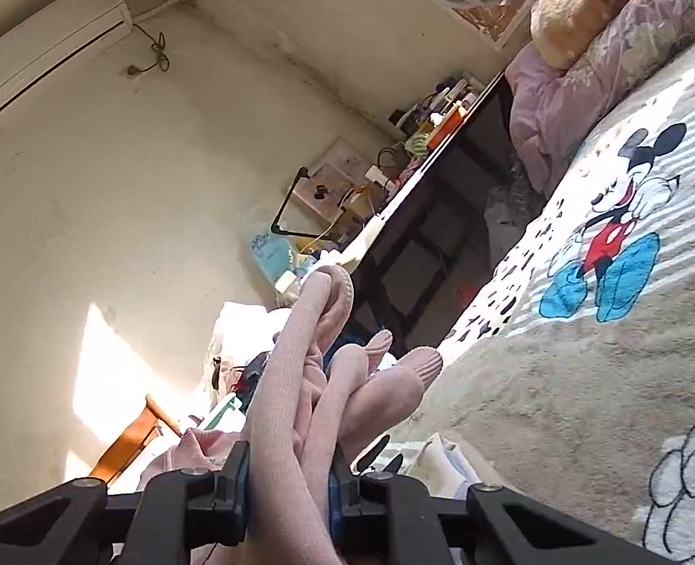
Operator: Camera distance of point (687, 122)? A rough figure will do.
Robot: 20 inches
Operator: Roughly how far is point (687, 122) from point (339, 45) in the actual scene? A rough figure will do.
Robot: 62 inches
Operator: is point (640, 134) behind point (86, 186) depth-wise
Robot: Nope
Operator: Which is closer to the camera if you compare point (156, 540) and point (339, 45)?
Robot: Point (156, 540)
Operator: Straight-line distance, point (498, 55) to point (640, 134)? A rough figure will do.
Robot: 39 inches
